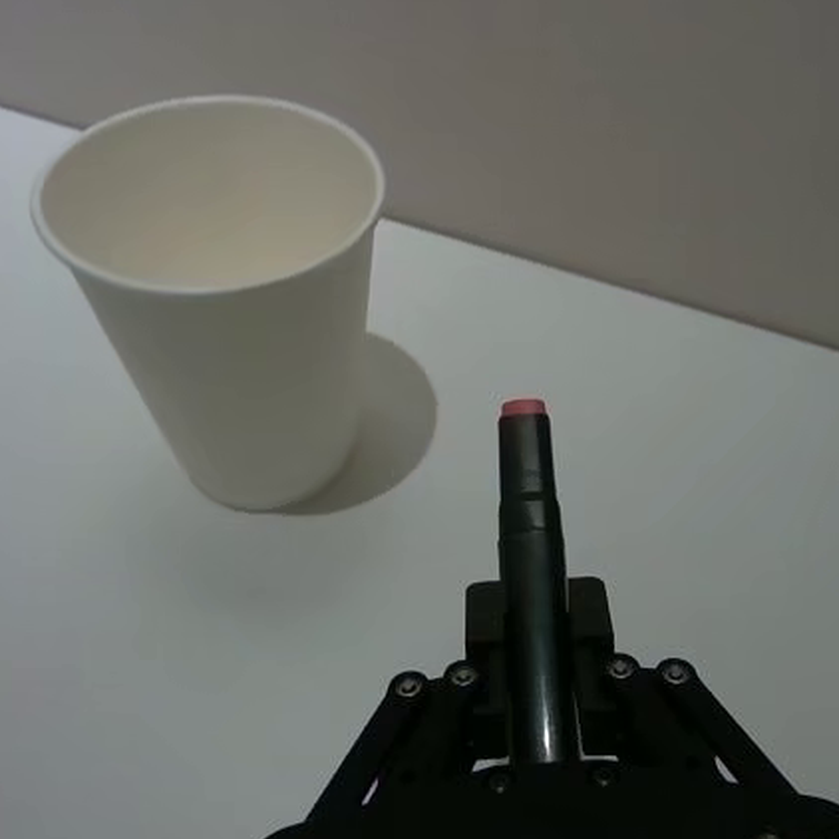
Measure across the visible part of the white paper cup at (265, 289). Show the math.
Actual span: about 11.6 cm
Endpoints: (153, 106), (355, 435)
Span in pixels = sqrt((355 - 153)^2 + (435 - 106)^2) = 386 px
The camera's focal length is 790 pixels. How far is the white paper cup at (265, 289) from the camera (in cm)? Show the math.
Depth = focal length * actual span / span in pixels = 790 * 11.6 / 386 = 23.7 cm
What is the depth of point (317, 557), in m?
0.25
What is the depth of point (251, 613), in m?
0.24
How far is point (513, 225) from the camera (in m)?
0.35
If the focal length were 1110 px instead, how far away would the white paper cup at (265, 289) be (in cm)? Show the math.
Depth = focal length * actual span / span in pixels = 1110 * 11.6 / 386 = 33.4 cm
